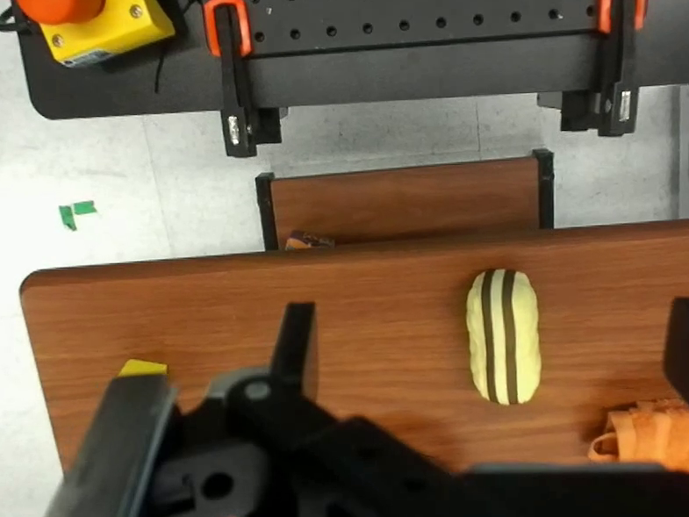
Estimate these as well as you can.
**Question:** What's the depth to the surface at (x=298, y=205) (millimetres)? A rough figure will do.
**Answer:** 1185mm

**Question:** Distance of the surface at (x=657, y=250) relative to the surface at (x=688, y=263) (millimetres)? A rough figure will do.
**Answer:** 25mm

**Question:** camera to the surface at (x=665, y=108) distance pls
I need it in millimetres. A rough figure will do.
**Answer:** 1117mm

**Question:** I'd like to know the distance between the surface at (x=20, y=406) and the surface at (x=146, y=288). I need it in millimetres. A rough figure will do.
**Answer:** 1135mm

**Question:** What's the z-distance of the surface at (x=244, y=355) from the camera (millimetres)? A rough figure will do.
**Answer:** 489mm

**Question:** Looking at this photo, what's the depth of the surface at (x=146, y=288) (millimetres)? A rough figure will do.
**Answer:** 482mm

